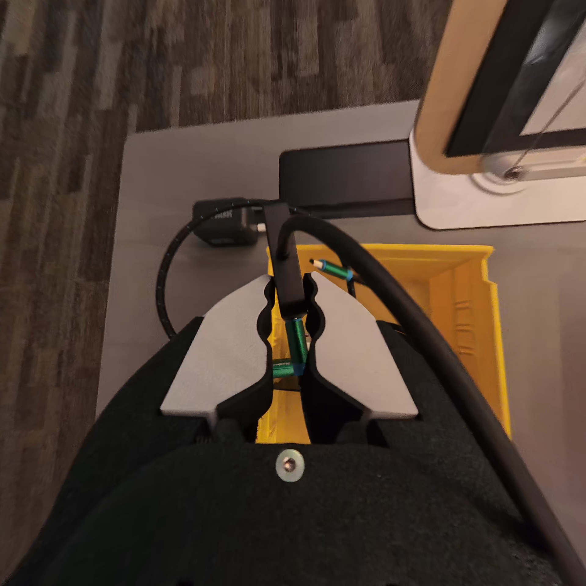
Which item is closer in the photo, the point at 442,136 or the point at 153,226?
the point at 442,136

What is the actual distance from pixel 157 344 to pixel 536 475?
498mm

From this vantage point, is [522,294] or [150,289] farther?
[150,289]

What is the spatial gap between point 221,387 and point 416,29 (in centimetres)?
183.5

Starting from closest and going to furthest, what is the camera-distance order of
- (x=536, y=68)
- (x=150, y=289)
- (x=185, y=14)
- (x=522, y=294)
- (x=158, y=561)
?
(x=158, y=561)
(x=536, y=68)
(x=522, y=294)
(x=150, y=289)
(x=185, y=14)

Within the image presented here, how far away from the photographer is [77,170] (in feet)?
4.464

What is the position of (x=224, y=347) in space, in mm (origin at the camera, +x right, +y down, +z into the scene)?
(-23, 18, 81)

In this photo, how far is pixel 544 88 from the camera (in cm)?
16.1

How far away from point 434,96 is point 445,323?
22.1 cm

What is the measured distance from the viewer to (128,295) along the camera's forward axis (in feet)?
1.235

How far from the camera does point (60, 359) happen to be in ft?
3.906

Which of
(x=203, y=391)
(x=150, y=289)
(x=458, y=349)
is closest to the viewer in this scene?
(x=203, y=391)

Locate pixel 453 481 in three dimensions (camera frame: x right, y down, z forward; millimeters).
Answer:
(33, 39, 51)

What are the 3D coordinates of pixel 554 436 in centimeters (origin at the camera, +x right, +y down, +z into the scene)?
(29.9, 16.4, 28.1)

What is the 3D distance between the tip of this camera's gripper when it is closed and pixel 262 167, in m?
0.306

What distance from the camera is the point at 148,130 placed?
1334 millimetres

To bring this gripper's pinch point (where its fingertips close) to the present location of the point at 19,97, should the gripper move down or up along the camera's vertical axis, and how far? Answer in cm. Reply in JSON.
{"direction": "up", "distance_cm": 119.5}

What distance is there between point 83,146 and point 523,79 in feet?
6.345

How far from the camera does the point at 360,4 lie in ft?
4.144

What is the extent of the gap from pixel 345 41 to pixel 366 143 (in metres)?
1.376

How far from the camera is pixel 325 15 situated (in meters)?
1.283

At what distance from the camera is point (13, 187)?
1.405m

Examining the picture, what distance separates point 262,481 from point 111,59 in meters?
2.265

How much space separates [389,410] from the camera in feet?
0.209

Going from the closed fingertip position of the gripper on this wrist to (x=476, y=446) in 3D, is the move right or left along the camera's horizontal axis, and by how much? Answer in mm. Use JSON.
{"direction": "right", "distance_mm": 43}

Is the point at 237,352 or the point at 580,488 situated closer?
the point at 237,352

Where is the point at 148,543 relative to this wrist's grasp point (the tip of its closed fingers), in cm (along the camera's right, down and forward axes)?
(-2.2, 4.9, -10.4)
